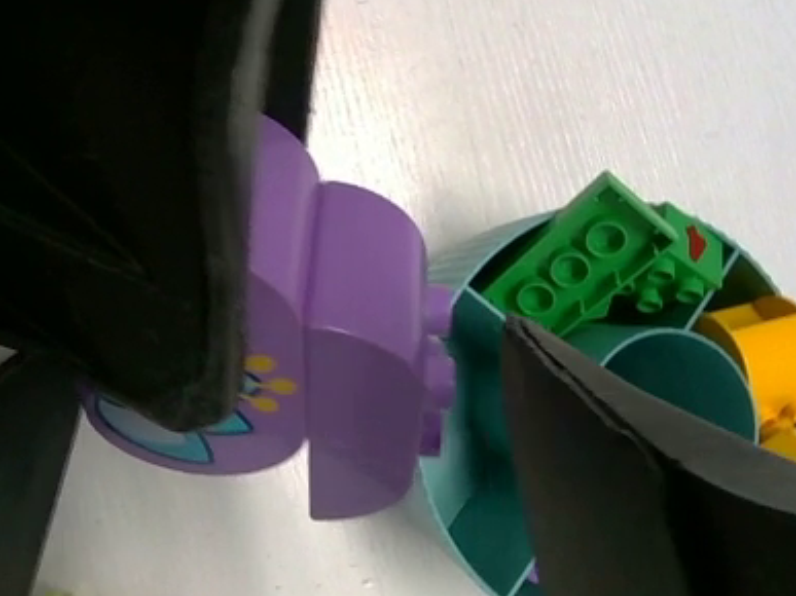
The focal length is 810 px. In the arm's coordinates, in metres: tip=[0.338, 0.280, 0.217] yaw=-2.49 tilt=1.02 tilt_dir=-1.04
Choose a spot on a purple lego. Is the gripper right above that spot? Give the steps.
Purple lego: at (350, 373)
Spot straight below the gripper: (291, 336)
Error right in the image ≈ 0.004 m
Error up in the image ≈ -0.006 m
Image right, in the arm's axes = (cos(yaw), sin(yaw)) = (cos(-2.49), sin(-2.49)) = (-0.795, -0.606)
Image up, in the arm's axes = (-sin(yaw), cos(yaw)) = (0.606, -0.795)
Move = error right × image right + error up × image up = 0.004 × (-0.795, -0.606) + (-0.006) × (0.606, -0.795) = (-0.007, 0.002) m
Goal = tip + move = (0.338, 0.280) + (-0.007, 0.002) = (0.331, 0.282) m
Length of the move = √((-0.007)² + 0.002²) = 0.007 m
Lined up (within 0.02 m)? 0.007 < 0.02, so yes
